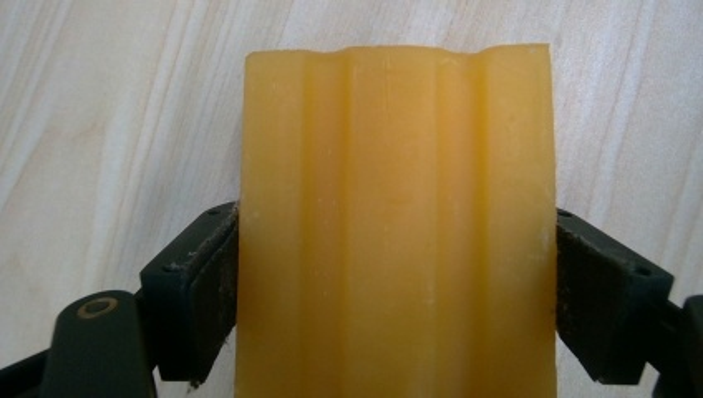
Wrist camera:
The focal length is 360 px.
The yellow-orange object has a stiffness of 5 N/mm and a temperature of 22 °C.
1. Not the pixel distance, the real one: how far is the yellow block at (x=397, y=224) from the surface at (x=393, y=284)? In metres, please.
0.012
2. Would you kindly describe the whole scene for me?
A yellow-orange ridged object sits between two black gripper fingers, one on each side. Behind it is a pale surface with a wood-like grain. The lower end of the object runs out of the bottom of the photo.
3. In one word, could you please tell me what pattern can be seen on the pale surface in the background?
Woodgrain
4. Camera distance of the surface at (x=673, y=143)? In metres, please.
0.105
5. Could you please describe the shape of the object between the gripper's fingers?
It looks roughly rectangular, with a gently wavy top edge and ridges running along its length.
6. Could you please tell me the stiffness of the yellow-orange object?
The stiffness of the yellow-orange object is 5 N/mm.
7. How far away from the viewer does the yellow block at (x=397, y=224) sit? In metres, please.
0.072
